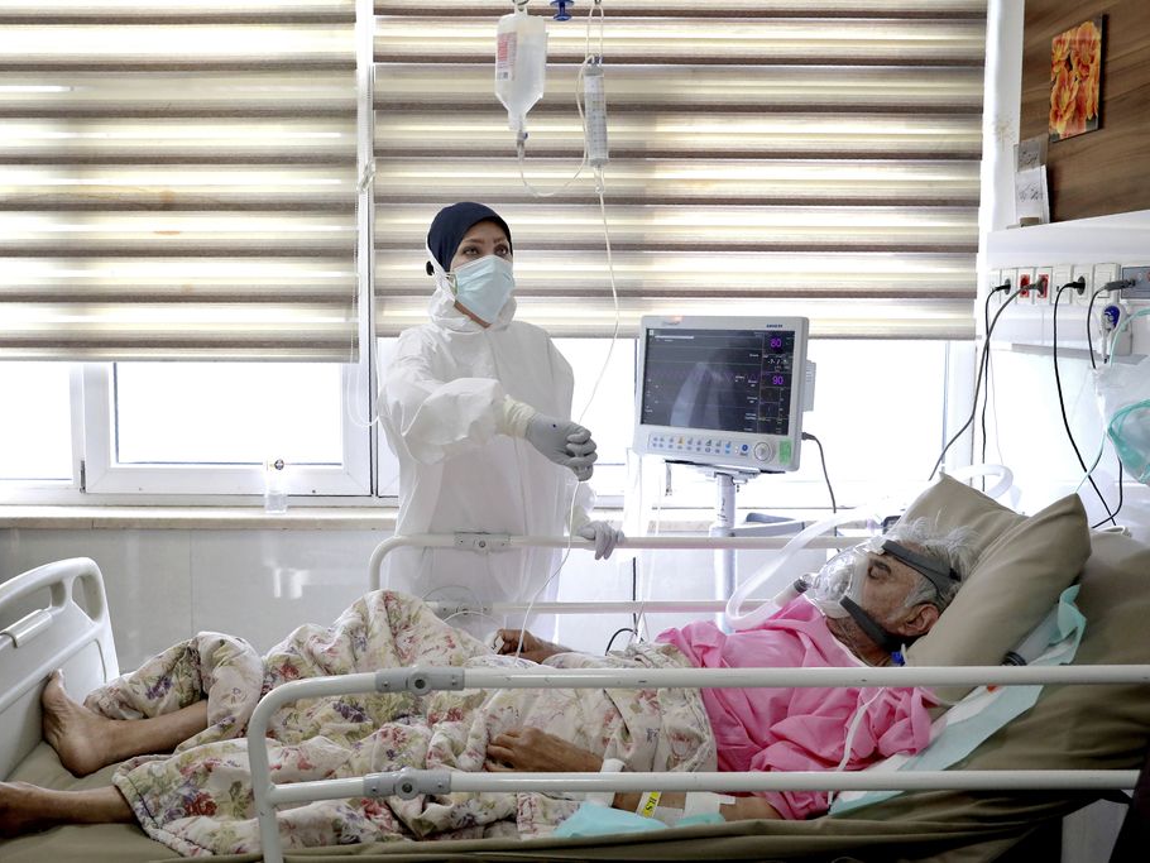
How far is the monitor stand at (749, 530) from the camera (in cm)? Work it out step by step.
Endpoints: (727, 467), (727, 601)
Real size ≈ 30.9 cm
Size in the image = 601 - 467 = 134 px
Focal length ≈ 1130 px
Depth = focal length * real size / size in the image = 1130 * 30.9 / 134 = 260.6 cm
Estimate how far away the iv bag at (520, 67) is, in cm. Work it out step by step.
Endpoints: (524, 9), (520, 140)
Real size ≈ 30.8 cm
Size in the image = sqrt((524 - 520)^2 + (140 - 9)^2) = 131 px
Depth = focal length * real size / size in the image = 1130 * 30.8 / 131 = 265.7 cm
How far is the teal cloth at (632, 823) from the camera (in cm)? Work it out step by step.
Endpoints: (556, 828), (724, 820)
Real size ≈ 24.2 cm
Size in the image = sqrt((724 - 556)^2 + (828 - 820)^2) = 168 px
Depth = focal length * real size / size in the image = 1130 * 24.2 / 168 = 162.8 cm
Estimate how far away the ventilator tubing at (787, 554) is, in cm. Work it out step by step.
Endpoints: (731, 630), (881, 501)
Real size ≈ 40.6 cm
Size in the image = sqrt((881 - 731)^2 + (630 - 501)^2) = 198 px
Depth = focal length * real size / size in the image = 1130 * 40.6 / 198 = 231.7 cm
